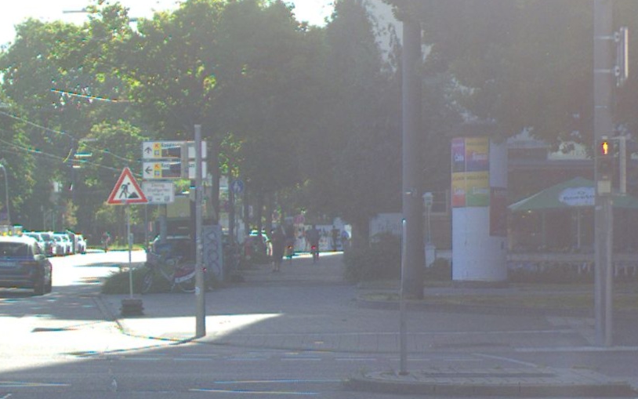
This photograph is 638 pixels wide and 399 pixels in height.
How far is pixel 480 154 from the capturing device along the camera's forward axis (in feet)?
219

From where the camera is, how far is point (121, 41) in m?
79.1

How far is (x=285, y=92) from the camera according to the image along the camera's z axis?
76.4 meters

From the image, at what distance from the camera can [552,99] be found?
1794 inches

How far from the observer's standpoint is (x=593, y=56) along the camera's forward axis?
45.6 m
